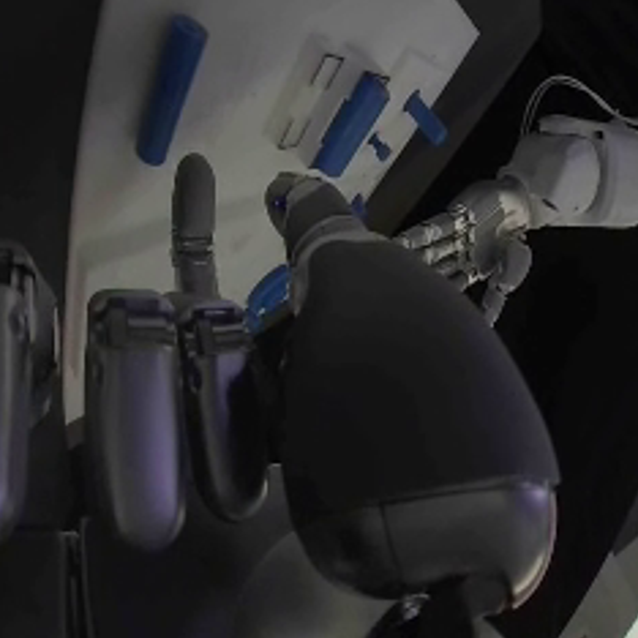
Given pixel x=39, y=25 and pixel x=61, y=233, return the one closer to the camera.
Pixel x=39, y=25.
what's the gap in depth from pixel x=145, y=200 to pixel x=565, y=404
About 71 centimeters.
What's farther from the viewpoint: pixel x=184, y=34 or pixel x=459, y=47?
Pixel x=459, y=47.
